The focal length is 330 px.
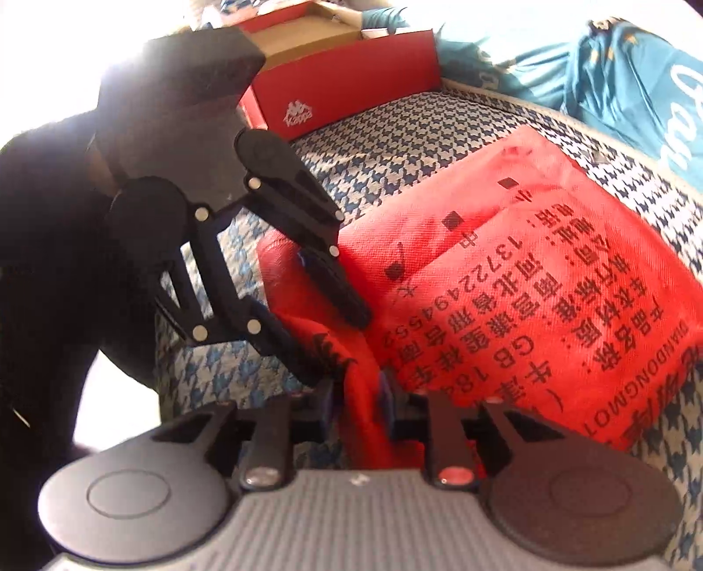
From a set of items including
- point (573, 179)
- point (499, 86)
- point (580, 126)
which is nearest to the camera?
point (573, 179)

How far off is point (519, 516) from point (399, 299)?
14.7 cm

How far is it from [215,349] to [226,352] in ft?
0.036

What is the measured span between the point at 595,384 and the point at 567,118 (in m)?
0.343

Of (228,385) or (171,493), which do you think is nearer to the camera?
(171,493)

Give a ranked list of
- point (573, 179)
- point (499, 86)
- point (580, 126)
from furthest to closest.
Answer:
point (499, 86)
point (580, 126)
point (573, 179)

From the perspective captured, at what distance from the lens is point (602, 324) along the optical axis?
0.125m

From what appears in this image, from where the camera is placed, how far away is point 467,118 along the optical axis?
0.351 meters

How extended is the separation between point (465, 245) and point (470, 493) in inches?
5.83

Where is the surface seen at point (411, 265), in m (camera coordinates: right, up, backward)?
(0.030, 0.023, -0.185)

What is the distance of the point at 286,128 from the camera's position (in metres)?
0.397

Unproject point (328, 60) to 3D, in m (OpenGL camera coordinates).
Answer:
(-0.042, 0.337, -0.356)

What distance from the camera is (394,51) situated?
386 millimetres

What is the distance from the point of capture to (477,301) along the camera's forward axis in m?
0.157

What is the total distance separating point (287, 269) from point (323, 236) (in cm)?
3.1

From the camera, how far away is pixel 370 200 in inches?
11.17

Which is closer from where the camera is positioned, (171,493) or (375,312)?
(171,493)

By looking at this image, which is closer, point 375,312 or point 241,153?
point 241,153

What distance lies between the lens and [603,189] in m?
0.165

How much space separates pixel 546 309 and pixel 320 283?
11.8 centimetres

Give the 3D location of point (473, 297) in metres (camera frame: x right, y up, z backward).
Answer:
(0.058, 0.004, -0.159)

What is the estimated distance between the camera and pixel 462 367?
0.478 feet

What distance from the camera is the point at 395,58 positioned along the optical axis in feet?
1.296
